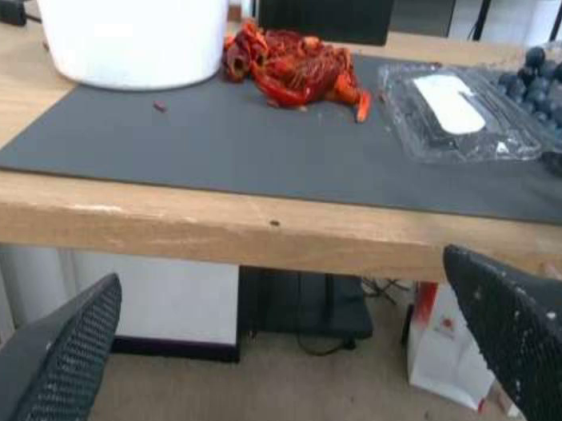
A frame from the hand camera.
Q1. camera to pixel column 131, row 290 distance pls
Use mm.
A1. 1043 millimeters

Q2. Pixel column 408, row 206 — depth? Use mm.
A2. 266 millimeters

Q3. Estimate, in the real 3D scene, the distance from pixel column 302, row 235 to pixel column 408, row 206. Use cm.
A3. 8 centimeters

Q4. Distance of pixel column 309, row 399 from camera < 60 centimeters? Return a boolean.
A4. false

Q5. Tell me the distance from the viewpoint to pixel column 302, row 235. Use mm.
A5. 232 millimeters

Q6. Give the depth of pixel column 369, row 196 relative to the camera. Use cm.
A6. 27 centimeters

